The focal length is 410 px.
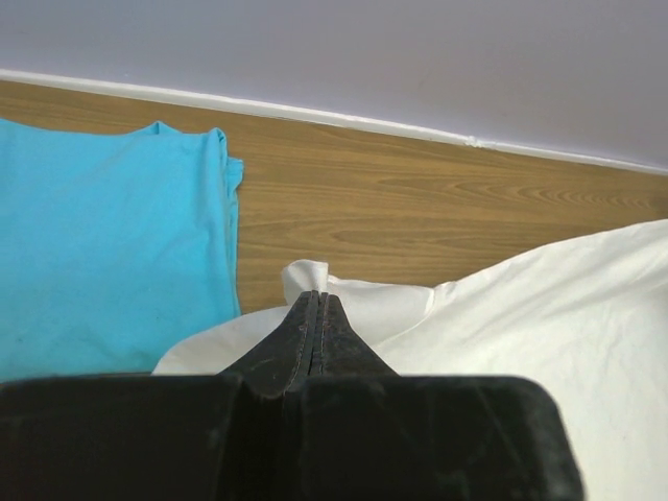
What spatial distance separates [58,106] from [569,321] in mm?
534

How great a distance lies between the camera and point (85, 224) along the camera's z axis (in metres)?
0.305

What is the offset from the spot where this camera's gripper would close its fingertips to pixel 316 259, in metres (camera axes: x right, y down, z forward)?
(-0.012, -0.014, 0.222)

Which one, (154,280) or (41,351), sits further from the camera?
(154,280)

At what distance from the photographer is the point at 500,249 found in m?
0.448

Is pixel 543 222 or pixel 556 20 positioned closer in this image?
pixel 556 20

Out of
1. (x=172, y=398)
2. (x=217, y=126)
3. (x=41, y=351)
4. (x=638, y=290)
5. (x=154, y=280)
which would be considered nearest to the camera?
(x=172, y=398)

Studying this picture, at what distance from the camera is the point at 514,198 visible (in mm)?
494

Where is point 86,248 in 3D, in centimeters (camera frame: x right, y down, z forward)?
(-18.3, -0.5, 29.6)

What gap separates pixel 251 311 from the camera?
1.088 ft

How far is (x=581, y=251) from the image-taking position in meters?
0.454

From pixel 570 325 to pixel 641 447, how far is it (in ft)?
0.409

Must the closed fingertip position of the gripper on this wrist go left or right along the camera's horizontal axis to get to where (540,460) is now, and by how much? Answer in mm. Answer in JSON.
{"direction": "right", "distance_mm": 21}

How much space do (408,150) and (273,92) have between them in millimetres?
164

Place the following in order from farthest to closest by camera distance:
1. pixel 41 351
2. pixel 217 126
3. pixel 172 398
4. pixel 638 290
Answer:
1. pixel 638 290
2. pixel 217 126
3. pixel 41 351
4. pixel 172 398

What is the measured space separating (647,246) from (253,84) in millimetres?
487

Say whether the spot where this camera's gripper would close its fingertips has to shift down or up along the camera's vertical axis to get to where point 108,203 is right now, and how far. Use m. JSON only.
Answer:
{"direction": "up", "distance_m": 0.058}

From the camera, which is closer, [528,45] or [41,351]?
[41,351]

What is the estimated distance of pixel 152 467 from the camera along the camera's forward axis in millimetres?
30

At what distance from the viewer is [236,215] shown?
36.1 centimetres

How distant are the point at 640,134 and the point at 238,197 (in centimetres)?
57.0

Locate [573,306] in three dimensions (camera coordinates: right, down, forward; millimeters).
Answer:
(252, 53, 432)

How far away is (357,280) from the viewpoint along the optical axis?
14.69 inches

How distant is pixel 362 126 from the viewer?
0.475 metres

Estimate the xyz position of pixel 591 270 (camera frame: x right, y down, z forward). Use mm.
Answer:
(284, 16, 452)

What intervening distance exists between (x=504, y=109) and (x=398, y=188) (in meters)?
0.184

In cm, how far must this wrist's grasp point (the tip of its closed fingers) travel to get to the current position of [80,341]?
20.1
